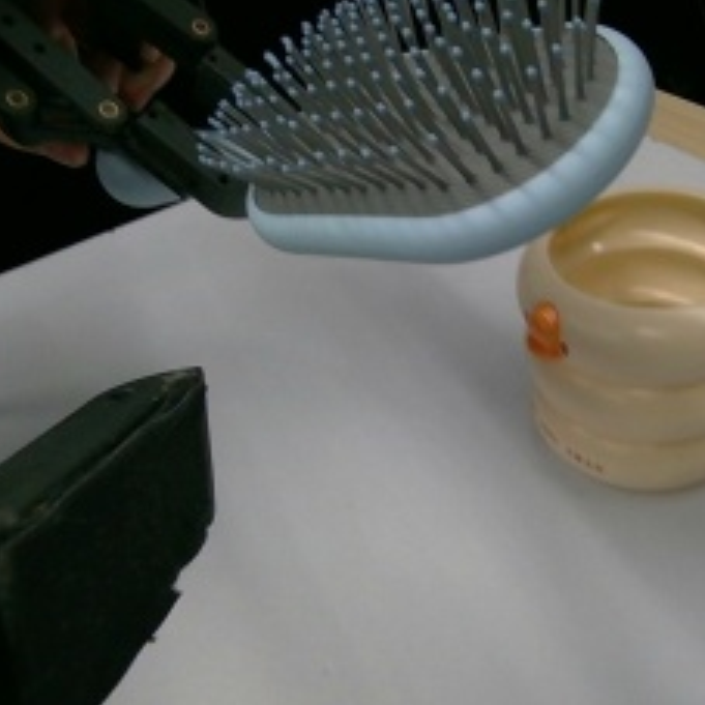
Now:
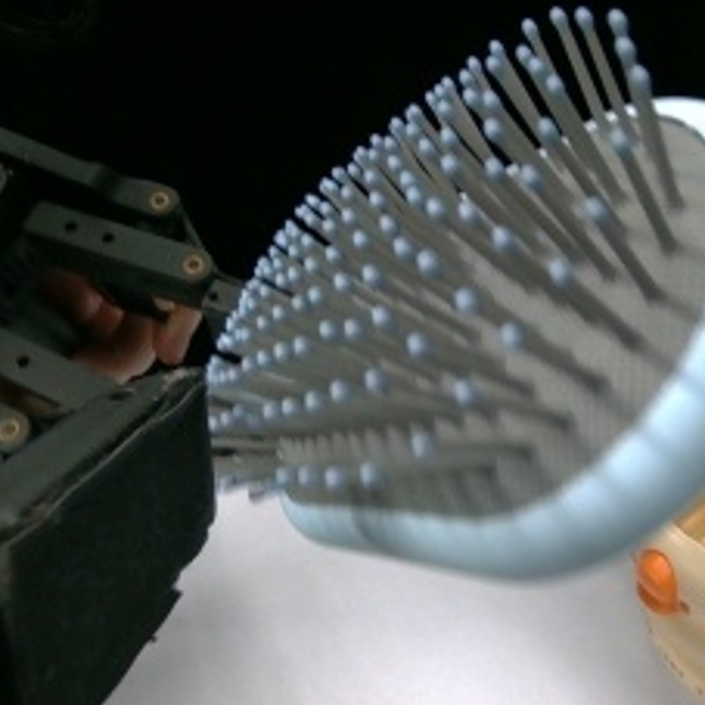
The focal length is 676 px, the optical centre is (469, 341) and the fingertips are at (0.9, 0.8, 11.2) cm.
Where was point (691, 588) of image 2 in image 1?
[570, 328]
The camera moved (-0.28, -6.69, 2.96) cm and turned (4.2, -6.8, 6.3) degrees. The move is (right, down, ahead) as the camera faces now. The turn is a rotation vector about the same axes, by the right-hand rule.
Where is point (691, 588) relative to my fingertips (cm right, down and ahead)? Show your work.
Match in image 1: (570, 328)
Lens distortion: small
Corrected for the turn = (570, 328) rotated by (-4.2, 6.8, -6.3) degrees = (655, 362)
Shift in y = 362 - 588 = -226 px
Pixels from centre = 362 - 341 = 21 px
Depth = (focal length * move down - pixels from centre * move ahead) / shift = (676 * (-6.69) - 21 * 2.96) / (-226) = (-4522.44 - 62.16) / (-226) = -4584.6 / (-226) = 20.3 cm
Right of the camera = (x - centre x) * depth / focal length = (691 - 469) * 20.3 / 676 = 6.7 cm
Down from the camera = (y - centre y) * depth / focal length = (588 - 341) * 20.3 / 676 = 7.4 cm
Offset = (right, down, depth) - fingertips = (6.7, 7.4, 20.3) - (0.9, 0.8, 11.2) = (5.8, 6.6, 9.1) cm
Between the fingers? no
